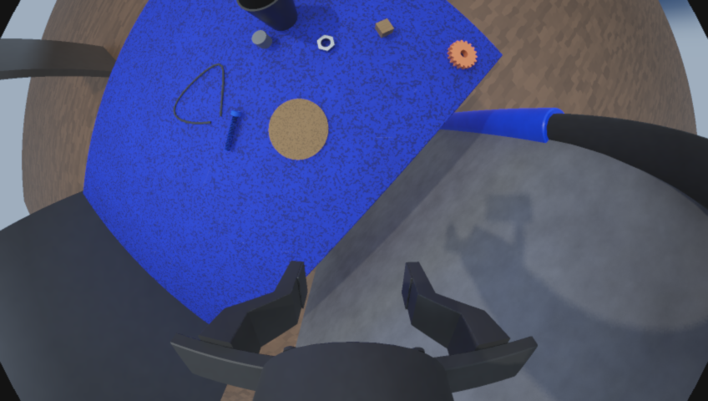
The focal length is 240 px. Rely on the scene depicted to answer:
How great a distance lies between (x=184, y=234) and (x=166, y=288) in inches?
9.22

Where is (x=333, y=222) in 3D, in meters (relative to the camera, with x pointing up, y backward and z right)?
(-0.040, -0.436, -0.037)

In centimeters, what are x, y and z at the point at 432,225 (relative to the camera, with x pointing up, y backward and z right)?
(-6.2, -56.3, 18.9)

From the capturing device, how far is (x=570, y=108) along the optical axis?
103.7 cm

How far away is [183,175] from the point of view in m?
0.412

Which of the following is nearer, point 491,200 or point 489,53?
point 489,53

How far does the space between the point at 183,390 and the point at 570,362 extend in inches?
27.59

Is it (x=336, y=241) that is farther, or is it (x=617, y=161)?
(x=336, y=241)

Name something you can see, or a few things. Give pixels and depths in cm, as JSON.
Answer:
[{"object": "cup", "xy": [272, 13], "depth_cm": 25.1}, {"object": "coaster", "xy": [298, 129], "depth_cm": 38.2}, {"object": "cylinder", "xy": [261, 39], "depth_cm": 31.0}, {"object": "nut", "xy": [324, 39], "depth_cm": 33.2}, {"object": "bolt", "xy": [232, 129], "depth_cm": 37.3}, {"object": "cube", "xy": [384, 27], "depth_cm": 31.2}]

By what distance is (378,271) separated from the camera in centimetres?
63.5

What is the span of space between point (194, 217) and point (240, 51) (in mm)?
346

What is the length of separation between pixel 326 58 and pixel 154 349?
73.4 cm

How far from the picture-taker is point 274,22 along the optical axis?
286 millimetres

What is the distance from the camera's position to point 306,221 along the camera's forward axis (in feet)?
1.432

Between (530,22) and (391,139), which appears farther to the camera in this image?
(530,22)

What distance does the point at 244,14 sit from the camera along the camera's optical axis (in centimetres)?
31.7

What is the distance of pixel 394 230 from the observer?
73.0cm

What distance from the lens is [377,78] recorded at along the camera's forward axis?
359mm
